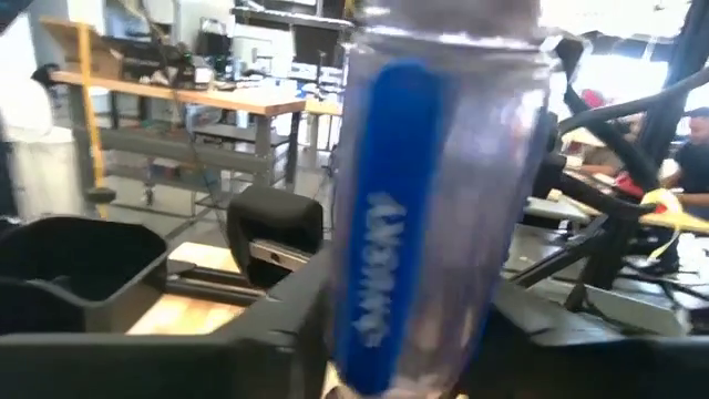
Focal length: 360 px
From the wrist cam's viewpoint, getting the tool on the small black bin at [82, 265] means going down.
Compared with the jaws, the small black bin at [82, 265] is off to the left.
The forward offset of the small black bin at [82, 265] from the gripper's fingertips along the gripper's axis is 163 mm.
